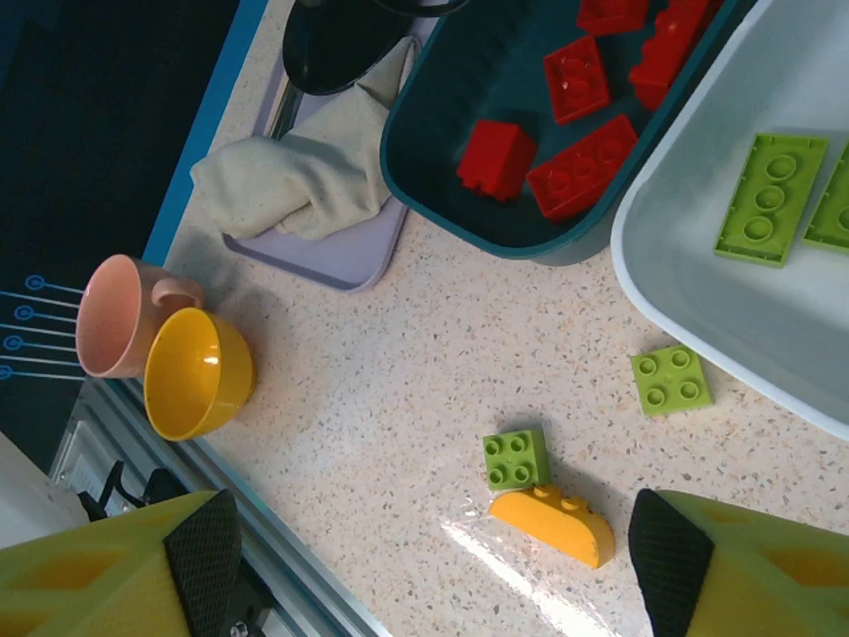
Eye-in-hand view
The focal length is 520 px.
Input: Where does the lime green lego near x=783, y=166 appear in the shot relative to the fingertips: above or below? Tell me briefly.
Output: In the shot, the lime green lego near x=783, y=166 is above the fingertips.
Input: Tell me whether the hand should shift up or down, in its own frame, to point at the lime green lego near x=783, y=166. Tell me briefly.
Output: The gripper should go up.
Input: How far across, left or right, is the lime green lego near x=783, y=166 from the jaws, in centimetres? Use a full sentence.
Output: The left-right offset of the lime green lego near x=783, y=166 with respect to the end effector is 17.4 centimetres to the right.
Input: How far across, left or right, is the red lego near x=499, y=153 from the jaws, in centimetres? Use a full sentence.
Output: The left-right offset of the red lego near x=499, y=153 with respect to the end effector is 4.3 centimetres to the right.
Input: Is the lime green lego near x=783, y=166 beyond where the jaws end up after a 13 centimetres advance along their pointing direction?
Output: Yes.
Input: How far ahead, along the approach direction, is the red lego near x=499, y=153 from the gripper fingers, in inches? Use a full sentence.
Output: The fingertips would draw even with the red lego near x=499, y=153 after a forward move of 10.5 inches.
